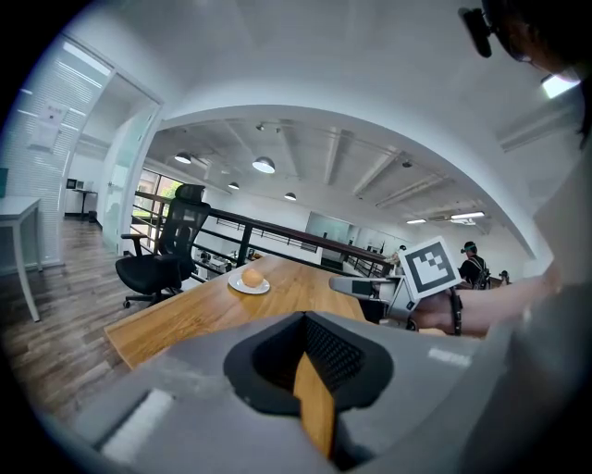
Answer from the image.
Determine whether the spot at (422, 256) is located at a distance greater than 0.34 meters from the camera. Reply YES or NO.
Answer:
NO
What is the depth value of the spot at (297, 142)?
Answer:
3.62 meters
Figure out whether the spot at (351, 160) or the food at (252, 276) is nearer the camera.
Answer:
the food at (252, 276)
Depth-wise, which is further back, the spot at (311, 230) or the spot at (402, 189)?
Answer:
the spot at (311, 230)
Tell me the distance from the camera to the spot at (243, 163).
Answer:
5.22 meters
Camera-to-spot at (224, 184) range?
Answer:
5.30 meters
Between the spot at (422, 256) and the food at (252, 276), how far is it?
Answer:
0.46 meters
